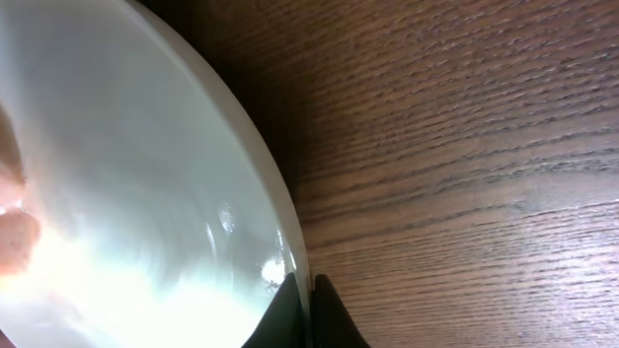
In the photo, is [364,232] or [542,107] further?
[364,232]

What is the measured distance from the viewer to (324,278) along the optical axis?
8.8 centimetres

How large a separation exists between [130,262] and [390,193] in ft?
0.391

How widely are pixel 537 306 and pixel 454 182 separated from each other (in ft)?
0.175

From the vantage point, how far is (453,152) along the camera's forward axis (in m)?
0.101

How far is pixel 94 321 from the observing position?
0.534 feet

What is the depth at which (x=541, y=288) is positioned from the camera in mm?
108

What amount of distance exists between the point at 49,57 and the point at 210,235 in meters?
0.086

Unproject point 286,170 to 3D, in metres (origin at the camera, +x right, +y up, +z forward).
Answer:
(-0.008, 0.001, 0.117)

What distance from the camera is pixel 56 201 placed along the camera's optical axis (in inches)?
5.62

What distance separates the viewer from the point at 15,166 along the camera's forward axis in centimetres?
14.0

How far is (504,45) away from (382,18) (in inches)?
1.39

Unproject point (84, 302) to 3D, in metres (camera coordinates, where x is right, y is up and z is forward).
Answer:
(-0.114, -0.065, 0.161)

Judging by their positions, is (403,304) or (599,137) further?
(403,304)

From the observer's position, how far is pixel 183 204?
0.125 meters

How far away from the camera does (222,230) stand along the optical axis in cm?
12.4

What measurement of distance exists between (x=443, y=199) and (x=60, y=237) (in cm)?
17.0

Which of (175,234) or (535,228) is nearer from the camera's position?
(535,228)

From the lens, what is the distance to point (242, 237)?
4.78 inches

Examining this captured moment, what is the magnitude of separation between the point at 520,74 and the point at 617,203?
48mm

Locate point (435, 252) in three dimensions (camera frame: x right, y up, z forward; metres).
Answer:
(0.045, -0.028, 0.113)
